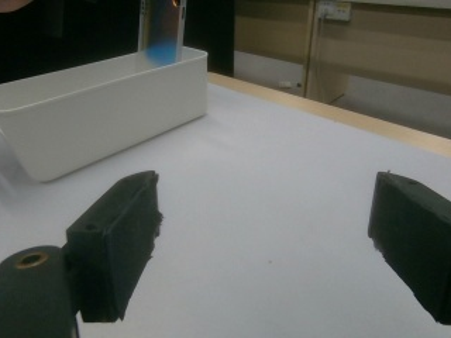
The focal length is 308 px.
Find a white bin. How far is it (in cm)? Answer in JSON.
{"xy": [100, 113], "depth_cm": 35.7}
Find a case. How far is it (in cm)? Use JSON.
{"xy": [162, 27], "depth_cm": 42.8}
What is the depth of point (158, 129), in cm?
42.7
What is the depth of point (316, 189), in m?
0.336
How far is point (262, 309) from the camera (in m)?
0.225
